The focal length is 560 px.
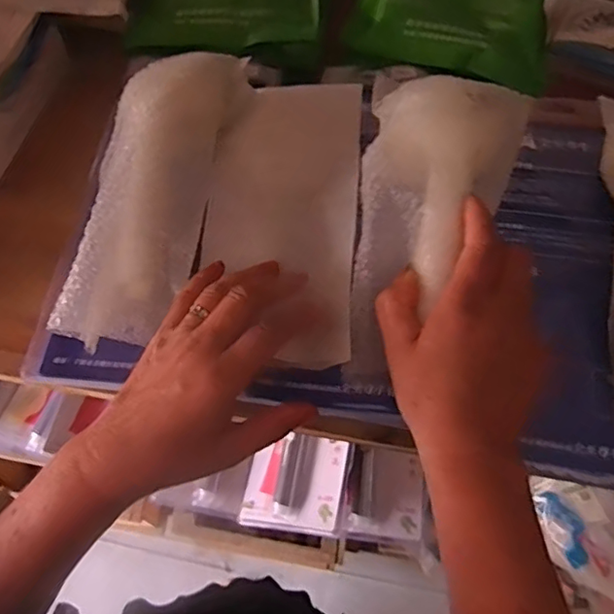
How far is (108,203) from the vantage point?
0.370 meters

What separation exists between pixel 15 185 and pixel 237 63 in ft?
0.820

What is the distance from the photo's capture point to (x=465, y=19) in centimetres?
50.8

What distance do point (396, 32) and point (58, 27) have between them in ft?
1.095

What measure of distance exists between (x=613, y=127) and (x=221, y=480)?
680 millimetres

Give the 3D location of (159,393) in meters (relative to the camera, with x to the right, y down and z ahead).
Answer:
(-0.082, 0.048, 0.309)

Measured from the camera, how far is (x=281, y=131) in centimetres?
44.8

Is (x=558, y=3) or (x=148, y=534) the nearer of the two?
(x=558, y=3)

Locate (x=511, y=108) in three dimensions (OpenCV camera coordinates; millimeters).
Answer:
(147, -144, 411)

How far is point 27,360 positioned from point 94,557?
3.319 feet

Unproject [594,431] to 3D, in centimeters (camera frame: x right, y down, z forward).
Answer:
(18.1, 7.9, 36.4)

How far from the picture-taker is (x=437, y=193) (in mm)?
364

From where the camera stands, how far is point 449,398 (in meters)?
0.308

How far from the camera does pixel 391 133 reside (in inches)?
15.04

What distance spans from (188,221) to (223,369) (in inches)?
5.05

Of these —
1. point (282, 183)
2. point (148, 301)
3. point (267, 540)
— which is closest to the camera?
point (148, 301)

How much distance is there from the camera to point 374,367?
0.362 m

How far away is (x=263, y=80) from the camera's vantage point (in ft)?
1.641

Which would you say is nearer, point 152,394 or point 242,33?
point 152,394

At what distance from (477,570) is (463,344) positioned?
115 millimetres

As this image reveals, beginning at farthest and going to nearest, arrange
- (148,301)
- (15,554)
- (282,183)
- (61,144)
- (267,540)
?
(267,540) > (61,144) > (282,183) > (148,301) > (15,554)

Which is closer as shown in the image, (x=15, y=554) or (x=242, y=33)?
(x=15, y=554)

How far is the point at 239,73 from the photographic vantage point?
46.0cm
